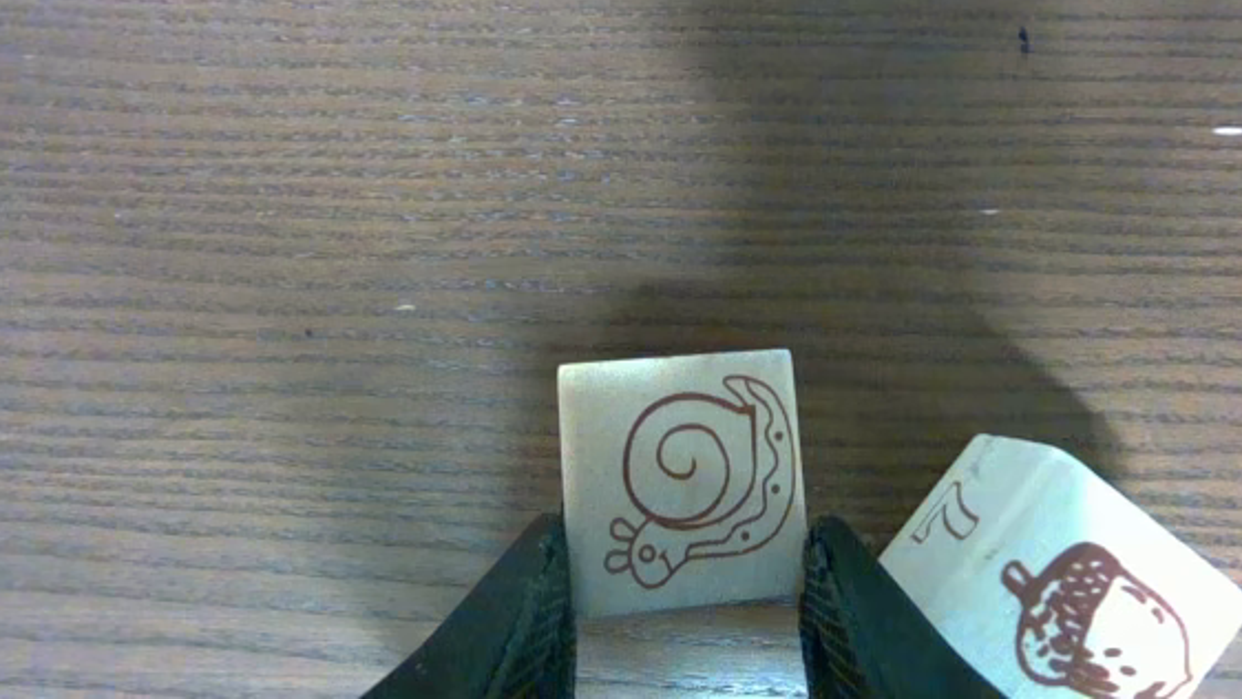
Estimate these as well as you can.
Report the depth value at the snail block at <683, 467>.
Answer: Roughly 88mm.
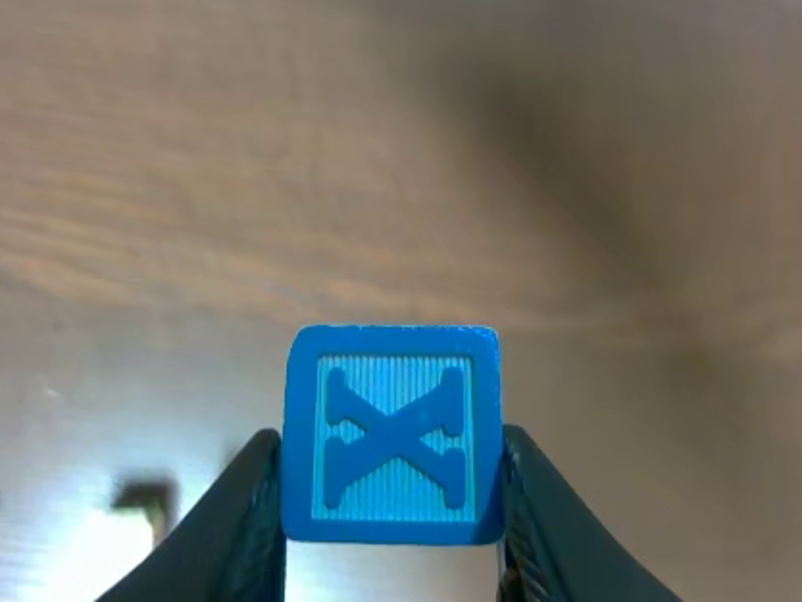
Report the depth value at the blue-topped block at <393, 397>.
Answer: Roughly 86mm.
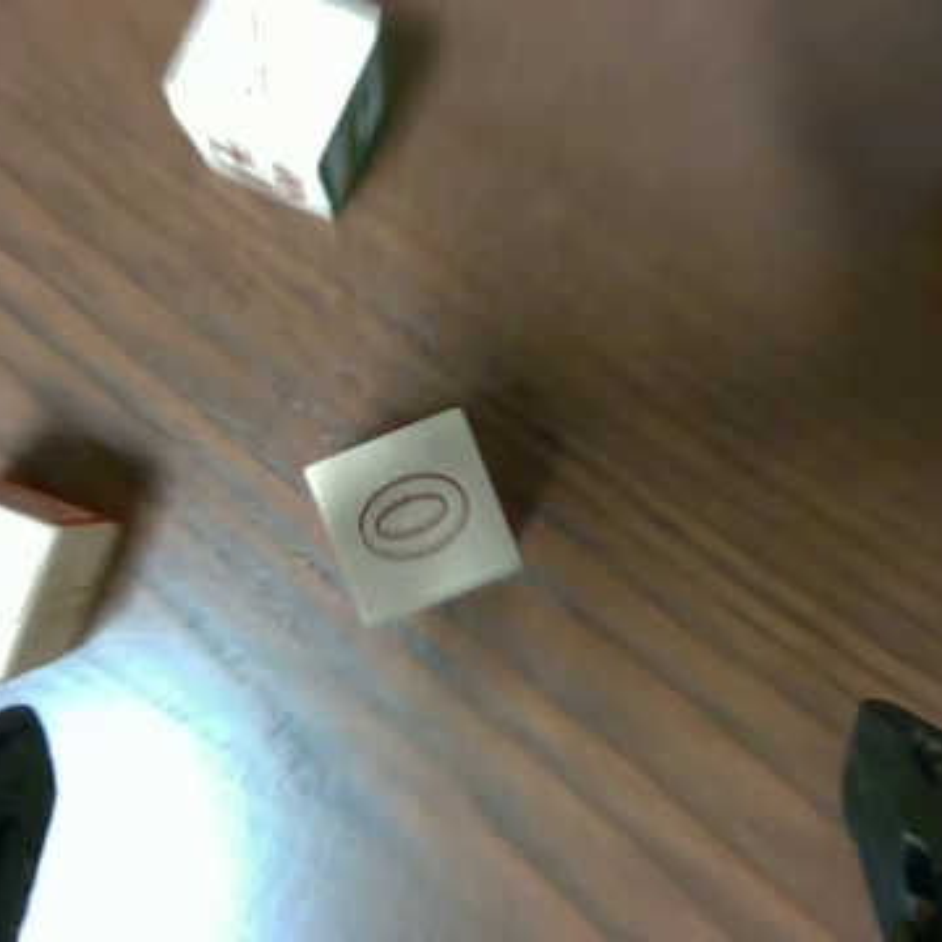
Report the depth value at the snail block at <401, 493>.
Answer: Roughly 147mm.
